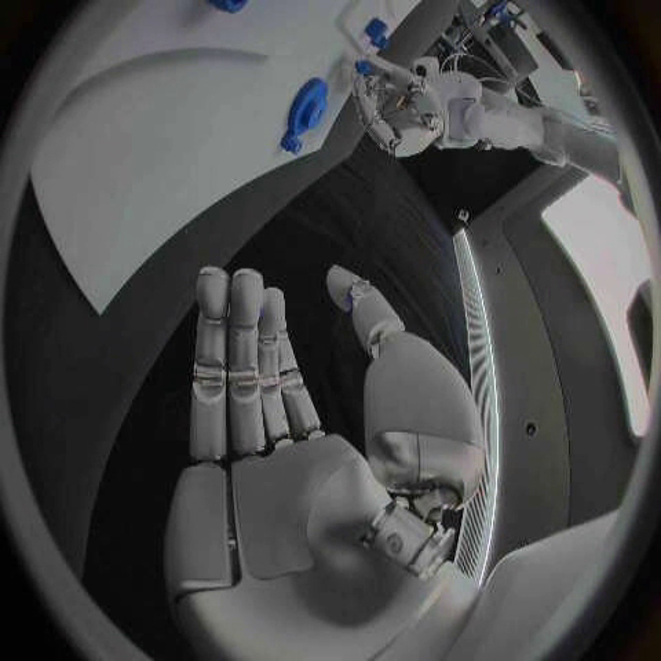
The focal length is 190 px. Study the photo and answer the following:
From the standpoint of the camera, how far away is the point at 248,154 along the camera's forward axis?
144 millimetres

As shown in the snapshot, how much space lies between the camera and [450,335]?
1.264 m

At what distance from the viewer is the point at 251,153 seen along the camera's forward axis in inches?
5.77

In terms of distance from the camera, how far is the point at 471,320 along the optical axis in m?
1.427

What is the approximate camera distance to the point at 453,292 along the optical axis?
1.552 m

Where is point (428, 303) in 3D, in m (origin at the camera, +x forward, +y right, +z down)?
(1.253, 0.768, -0.154)

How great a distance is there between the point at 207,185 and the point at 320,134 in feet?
0.800

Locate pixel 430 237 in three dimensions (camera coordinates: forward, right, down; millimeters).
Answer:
(1748, 1143, -806)

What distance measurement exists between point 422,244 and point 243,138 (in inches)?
72.02

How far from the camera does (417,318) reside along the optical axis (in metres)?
1.123

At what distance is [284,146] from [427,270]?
1566mm

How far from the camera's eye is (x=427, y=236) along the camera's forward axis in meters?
1.724

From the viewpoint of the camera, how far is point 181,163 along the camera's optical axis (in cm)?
8.2

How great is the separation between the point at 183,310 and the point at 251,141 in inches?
8.19

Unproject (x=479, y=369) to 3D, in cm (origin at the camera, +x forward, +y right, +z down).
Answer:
(113.5, 119.5, 25.0)

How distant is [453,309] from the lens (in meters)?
1.437
